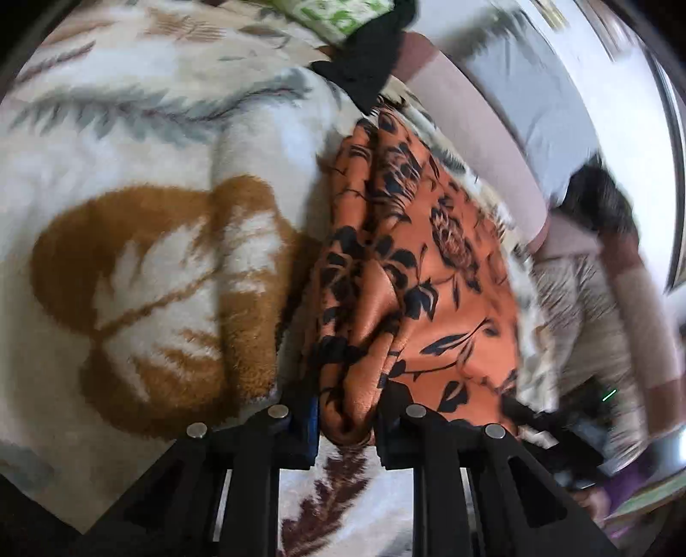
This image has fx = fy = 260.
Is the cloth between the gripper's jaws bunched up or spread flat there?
Bunched up
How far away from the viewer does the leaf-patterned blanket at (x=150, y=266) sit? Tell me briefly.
8.3 centimetres, roughly.
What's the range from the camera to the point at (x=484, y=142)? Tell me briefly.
About 51.2 centimetres from the camera.
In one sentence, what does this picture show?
A black gripper holds a piece of orange fabric with a dark floral pattern over a pale blanket printed with leaves, with cushions in the background.
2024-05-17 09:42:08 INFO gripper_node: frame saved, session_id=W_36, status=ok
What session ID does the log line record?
W_36
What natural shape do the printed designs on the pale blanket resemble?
Leaves
